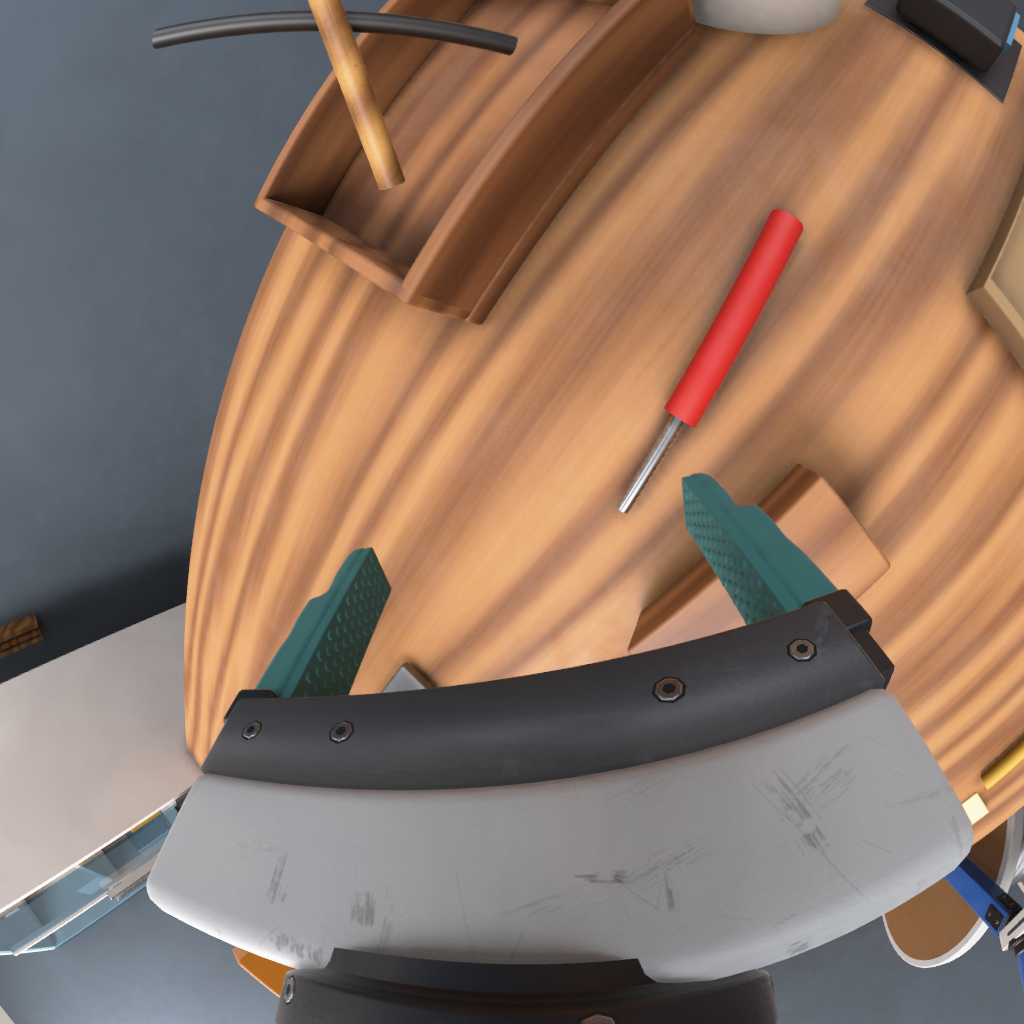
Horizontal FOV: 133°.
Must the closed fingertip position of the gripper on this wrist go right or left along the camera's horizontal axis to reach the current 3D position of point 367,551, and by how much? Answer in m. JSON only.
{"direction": "left", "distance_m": 0.057}

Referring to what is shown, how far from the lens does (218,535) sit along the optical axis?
0.450 metres

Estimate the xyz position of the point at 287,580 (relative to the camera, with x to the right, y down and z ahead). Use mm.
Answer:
(-226, 69, 402)

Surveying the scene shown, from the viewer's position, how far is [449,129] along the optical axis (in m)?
0.213

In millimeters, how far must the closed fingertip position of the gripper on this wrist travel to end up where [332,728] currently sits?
100

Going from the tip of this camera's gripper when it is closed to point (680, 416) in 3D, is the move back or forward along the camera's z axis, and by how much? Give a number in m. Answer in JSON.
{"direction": "forward", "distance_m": 0.056}

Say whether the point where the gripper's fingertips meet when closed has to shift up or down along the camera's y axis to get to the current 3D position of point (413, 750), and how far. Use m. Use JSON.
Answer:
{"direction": "down", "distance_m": 0.025}

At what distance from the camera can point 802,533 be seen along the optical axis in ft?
0.550

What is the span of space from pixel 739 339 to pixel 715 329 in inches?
0.52

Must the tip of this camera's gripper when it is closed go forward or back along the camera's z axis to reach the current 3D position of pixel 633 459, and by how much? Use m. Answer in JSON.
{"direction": "forward", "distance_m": 0.090}

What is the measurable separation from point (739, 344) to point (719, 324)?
1.4cm

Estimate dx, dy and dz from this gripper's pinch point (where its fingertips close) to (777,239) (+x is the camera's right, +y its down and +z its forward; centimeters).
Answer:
(12.8, -14.6, 1.1)

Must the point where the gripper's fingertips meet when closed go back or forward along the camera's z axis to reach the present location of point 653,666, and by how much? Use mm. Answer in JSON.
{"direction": "back", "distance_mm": 93}

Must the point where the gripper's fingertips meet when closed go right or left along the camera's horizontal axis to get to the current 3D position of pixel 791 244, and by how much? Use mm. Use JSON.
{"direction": "right", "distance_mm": 137}

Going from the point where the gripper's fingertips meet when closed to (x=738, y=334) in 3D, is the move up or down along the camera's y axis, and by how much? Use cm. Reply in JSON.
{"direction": "up", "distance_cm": 9.7}

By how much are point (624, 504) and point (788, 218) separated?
18.3 cm

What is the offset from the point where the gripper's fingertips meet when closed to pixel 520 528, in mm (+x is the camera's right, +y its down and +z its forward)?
(0, 2, 129)

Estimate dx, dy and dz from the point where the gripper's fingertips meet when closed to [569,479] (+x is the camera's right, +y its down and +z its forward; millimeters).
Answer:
(29, -28, 108)

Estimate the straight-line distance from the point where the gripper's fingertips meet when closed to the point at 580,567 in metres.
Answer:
0.126

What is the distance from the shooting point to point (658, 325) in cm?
21.8
